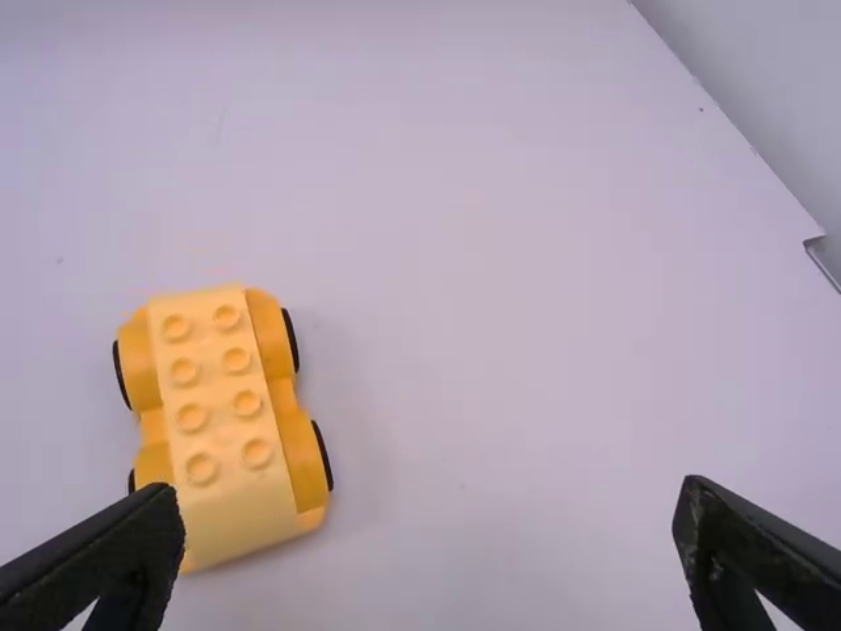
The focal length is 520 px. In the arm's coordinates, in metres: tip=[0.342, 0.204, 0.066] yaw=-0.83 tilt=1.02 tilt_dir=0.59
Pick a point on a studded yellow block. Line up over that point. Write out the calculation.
Studded yellow block: at (205, 358)
Going straight down, the gripper lands at: (358, 570)
Offset right in the picture ≈ -0.058 m
Offset up in the picture ≈ 0.057 m
Picture right, in the arm's axes = (cos(yaw), sin(yaw)) = (cos(-0.83), sin(-0.83)) = (0.675, -0.738)
Picture up, in the arm's axes = (-sin(yaw), cos(yaw)) = (0.738, 0.675)
Move = offset right × picture right + offset up × picture up = -0.058 × (0.675, -0.738) + 0.057 × (0.738, 0.675) = (0.003, 0.081) m
Goal = tip + move = (0.342, 0.204) + (0.003, 0.081) = (0.345, 0.285) m
Distance to move = √(0.003² + 0.081²) = 0.081 m
Lined up before the move (within 0.02 m)? 0.081 ≥ 0.02, so no
